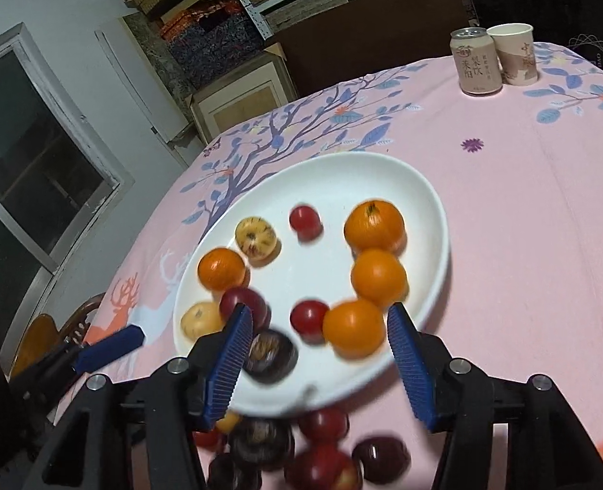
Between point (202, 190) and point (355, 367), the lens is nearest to point (355, 367).
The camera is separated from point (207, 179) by 54.5cm.
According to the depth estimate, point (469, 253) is 19.4cm from the camera.
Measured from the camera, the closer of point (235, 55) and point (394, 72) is point (394, 72).
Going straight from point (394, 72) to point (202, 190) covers 42.3cm.
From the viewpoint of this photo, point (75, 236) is 109.2cm away.
